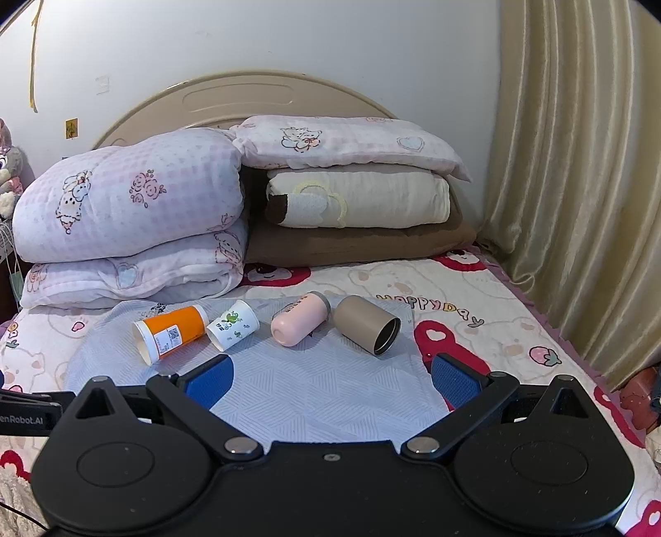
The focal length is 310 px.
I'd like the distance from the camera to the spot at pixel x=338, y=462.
5.3 cm or so.
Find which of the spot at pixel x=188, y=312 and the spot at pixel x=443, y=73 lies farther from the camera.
The spot at pixel x=443, y=73.
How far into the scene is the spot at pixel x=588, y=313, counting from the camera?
Somewhere near 67.4 cm.
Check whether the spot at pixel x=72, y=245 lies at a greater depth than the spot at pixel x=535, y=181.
nope
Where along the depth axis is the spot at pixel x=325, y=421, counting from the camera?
40.7 cm, roughly.
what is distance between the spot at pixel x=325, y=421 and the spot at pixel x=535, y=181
Roughly 114.5 cm in a straight line.
